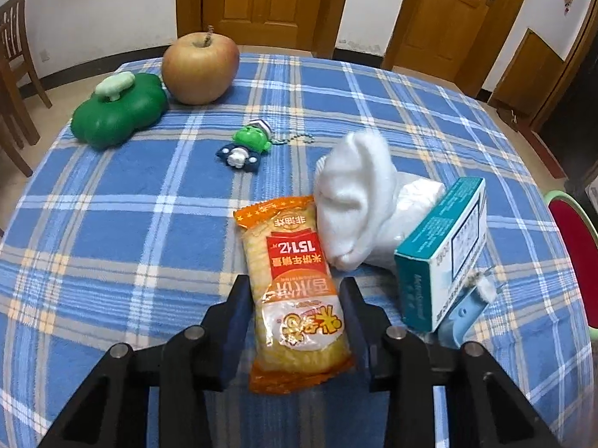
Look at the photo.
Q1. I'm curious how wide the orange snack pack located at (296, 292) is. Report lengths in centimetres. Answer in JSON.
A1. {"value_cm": 3.6}

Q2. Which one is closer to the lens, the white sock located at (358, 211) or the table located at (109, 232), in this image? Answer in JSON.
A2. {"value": "white sock"}

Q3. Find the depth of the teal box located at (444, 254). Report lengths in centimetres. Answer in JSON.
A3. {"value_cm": 10.4}

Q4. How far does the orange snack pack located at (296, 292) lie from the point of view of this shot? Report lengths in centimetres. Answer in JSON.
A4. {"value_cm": 10.7}

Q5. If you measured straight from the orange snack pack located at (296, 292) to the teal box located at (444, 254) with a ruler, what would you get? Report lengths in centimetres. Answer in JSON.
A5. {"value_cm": 6.8}

